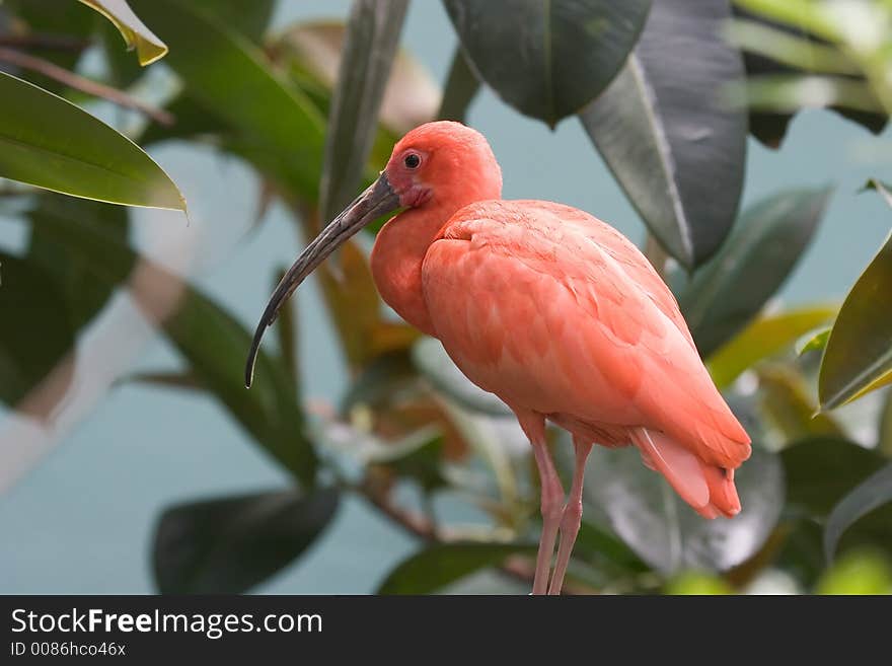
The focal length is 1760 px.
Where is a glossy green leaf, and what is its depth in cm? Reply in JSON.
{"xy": [203, 345], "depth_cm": 118.1}
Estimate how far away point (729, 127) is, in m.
0.853
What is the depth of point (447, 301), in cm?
68.6
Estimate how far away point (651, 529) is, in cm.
91.0
